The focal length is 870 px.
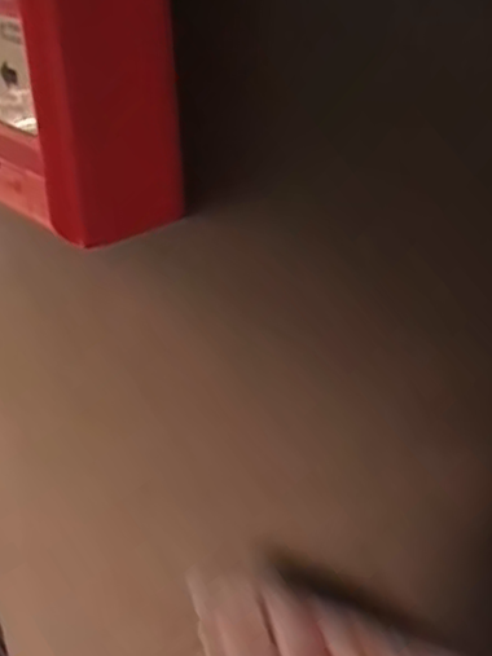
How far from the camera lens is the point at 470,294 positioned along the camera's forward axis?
54.8 cm

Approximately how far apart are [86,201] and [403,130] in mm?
249

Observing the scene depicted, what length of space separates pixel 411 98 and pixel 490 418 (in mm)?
237

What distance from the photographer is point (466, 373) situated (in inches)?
22.57

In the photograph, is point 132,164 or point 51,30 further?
point 132,164

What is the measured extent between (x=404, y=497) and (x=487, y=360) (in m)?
0.110

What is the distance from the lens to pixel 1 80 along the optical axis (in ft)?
0.882

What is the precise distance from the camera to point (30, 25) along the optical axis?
0.238 metres

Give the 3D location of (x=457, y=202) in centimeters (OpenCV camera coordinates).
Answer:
(12.4, -7.3, 51.2)

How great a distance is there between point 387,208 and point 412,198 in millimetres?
17

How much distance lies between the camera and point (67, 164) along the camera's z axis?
0.260 m

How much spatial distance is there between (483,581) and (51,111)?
49.3 centimetres

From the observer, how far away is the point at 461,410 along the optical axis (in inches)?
22.96

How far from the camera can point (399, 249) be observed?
1.670ft

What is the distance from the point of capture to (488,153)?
1.658ft

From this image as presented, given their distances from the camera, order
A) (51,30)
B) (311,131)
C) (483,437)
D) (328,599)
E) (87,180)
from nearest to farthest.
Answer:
(51,30) < (87,180) < (328,599) < (311,131) < (483,437)

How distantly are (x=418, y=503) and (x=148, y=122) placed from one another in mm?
406

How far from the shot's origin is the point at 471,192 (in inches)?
20.22

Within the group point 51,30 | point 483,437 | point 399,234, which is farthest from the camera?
point 483,437

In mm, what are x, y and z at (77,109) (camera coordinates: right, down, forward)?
(-49, -64, 255)

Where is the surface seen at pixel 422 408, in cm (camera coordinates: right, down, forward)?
(11.7, 5.3, 57.6)

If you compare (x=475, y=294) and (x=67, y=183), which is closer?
(x=67, y=183)

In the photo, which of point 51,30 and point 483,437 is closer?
point 51,30
